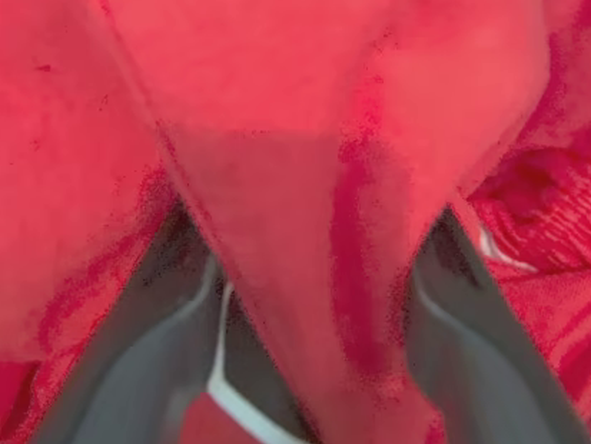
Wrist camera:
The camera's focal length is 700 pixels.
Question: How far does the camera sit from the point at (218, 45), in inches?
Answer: About 3.2 in.

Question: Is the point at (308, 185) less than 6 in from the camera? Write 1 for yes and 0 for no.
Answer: 1

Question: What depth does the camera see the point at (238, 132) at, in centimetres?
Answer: About 8.3 cm.

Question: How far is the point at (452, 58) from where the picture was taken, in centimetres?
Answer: About 9.1 cm.

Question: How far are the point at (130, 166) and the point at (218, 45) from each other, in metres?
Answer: About 0.023 m.

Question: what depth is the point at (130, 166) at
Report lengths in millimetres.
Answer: About 94 mm.

